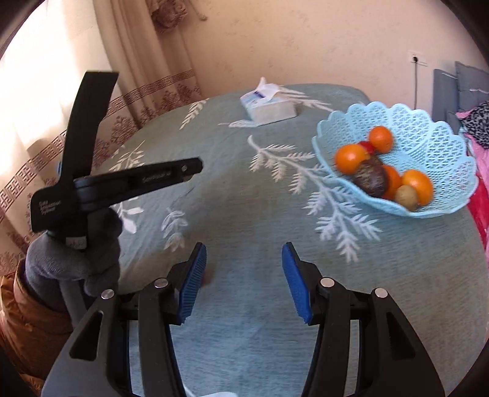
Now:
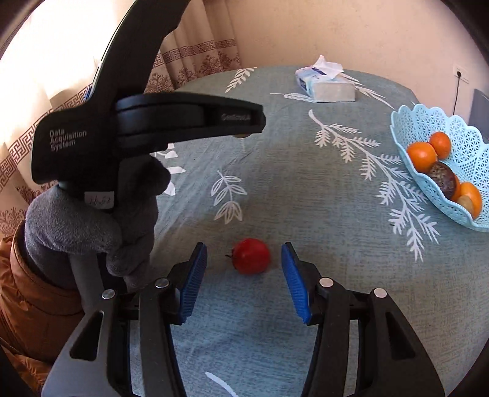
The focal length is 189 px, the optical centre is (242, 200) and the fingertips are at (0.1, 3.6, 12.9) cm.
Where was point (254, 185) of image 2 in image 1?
[194, 216]
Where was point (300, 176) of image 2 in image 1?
[233, 202]
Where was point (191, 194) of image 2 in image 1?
[147, 231]
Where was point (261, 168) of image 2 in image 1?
[201, 200]
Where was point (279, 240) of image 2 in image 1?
[213, 261]
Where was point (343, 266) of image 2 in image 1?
[267, 277]
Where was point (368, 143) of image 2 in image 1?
[302, 157]
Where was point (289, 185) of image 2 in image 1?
[223, 212]
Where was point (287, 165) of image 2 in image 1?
[223, 194]
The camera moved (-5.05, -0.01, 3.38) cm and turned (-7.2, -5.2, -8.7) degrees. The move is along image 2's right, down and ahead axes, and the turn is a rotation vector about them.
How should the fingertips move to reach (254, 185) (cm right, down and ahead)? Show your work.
Same point in image 1: (194, 216)
Lens distortion: small
Without the rotation = (194, 216) rotated by (7.2, 5.2, 8.7) degrees = (212, 186)
Disparity in x = 212 - 254 = -42 px
Pixels from centre = 212 - 242 = -30 px
Depth = (focal length * move right - pixels from centre * move ahead) / disparity = (189 * (-5.05) - (-30) * 3.38) / (-42) = (-954.45 - (-101.4)) / (-42) = -853.05 / (-42) = 20.3 cm
Right of the camera = (x - centre x) * depth / focal length = (254 - 242) * 20.3 / 189 = 1.3 cm
Down from the camera = (y - centre y) * depth / focal length = (185 - 200) * 20.3 / 189 = -1.6 cm
From the fingertips = (right, down, depth) - fingertips = (1.3, -1.6, 20.3) - (0.1, 3.6, 12.9) = (1.2, -5.2, 7.4) cm
Would the fingertips close on that exact spot? no
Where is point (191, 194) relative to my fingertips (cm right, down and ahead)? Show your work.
Same point in image 1: (147, 231)
Lens distortion: too large to triangulate
Estimated depth ~ 20.6 cm
Right of the camera ~ -5.7 cm
Down from the camera ~ -0.6 cm
From the fingertips = (right, down, depth) - fingertips = (-5.7, -0.6, 20.6) - (0.1, 3.6, 12.9) = (-5.8, -4.2, 7.7) cm
Would the fingertips close on that exact spot? no
